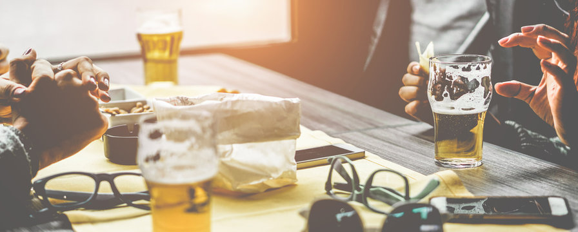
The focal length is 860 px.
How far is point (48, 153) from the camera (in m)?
1.038
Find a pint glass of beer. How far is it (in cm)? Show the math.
Pixel: (458, 107)
Edges: (457, 167), (461, 54)
Span in pixels = √((461 − 457)² + (167 − 54)²) = 113 px
Real span ≈ 14.1 cm
Depth = focal length × real span / span in pixels = 860 × 14.1 / 113 = 107.3 cm
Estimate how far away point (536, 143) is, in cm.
140.8
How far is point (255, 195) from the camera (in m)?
0.977
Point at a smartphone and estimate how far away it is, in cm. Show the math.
Pixel: (507, 210)
Edges: (429, 202), (570, 212)
Span in pixels = √((570 − 429)² + (212 − 202)²) = 141 px
Real span ≈ 14.7 cm
Depth = focal length × real span / span in pixels = 860 × 14.7 / 141 = 89.7 cm
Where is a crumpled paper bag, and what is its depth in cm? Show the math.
Pixel: (247, 138)
Edges: (155, 99), (296, 169)
Span in pixels = √((296 − 155)² + (169 − 99)²) = 157 px
Real span ≈ 17.7 cm
Depth = focal length × real span / span in pixels = 860 × 17.7 / 157 = 97.0 cm
